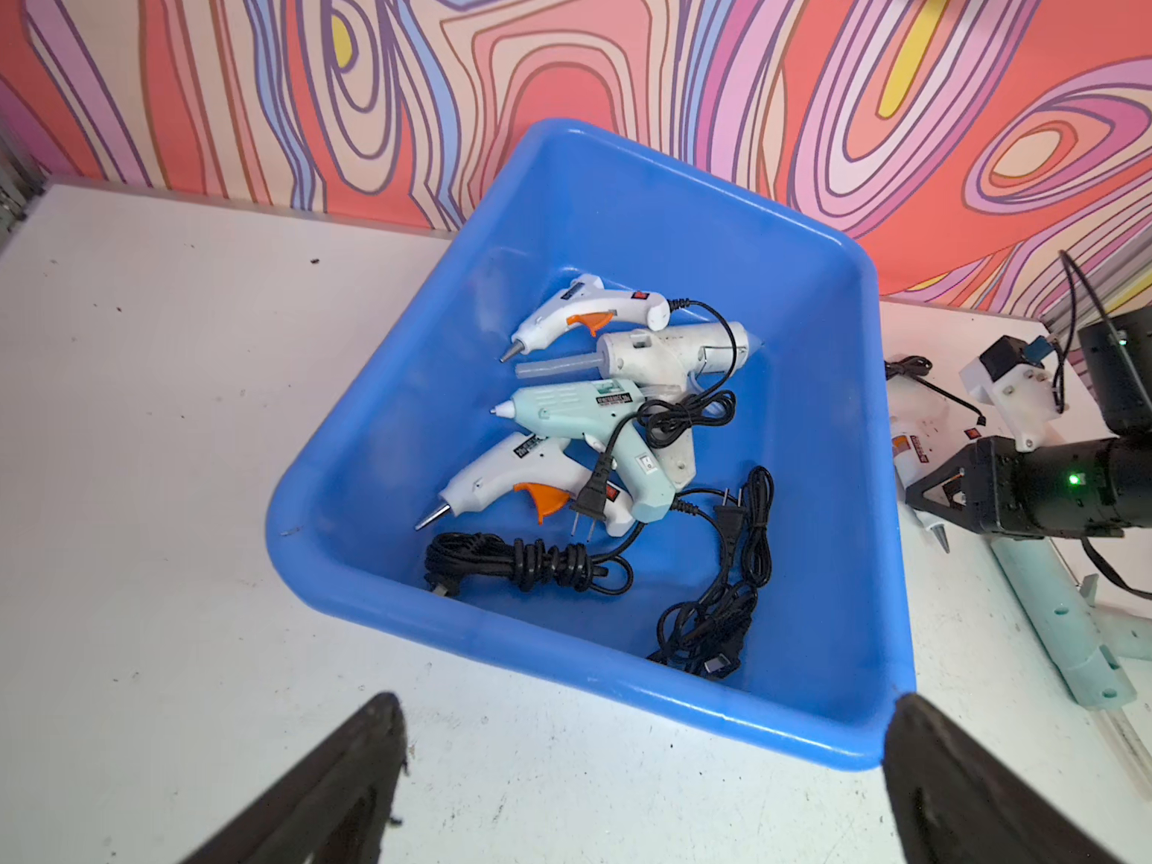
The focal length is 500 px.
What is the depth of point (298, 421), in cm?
35.5
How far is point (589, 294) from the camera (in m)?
0.452
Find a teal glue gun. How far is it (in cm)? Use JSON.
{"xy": [573, 411], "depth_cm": 36.4}
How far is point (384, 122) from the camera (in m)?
0.433
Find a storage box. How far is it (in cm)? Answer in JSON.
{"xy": [598, 206], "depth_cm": 45.3}
